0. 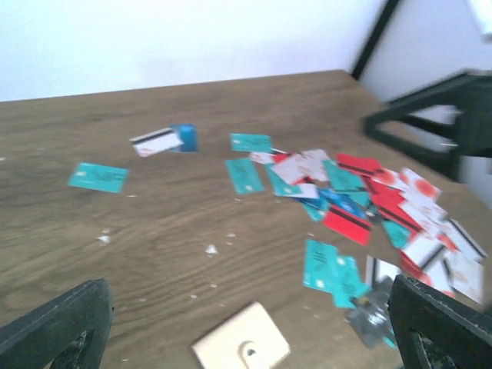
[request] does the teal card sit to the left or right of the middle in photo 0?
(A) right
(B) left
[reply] B
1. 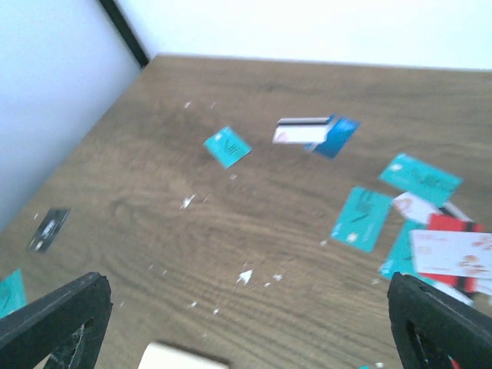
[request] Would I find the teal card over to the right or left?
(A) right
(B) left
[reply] A
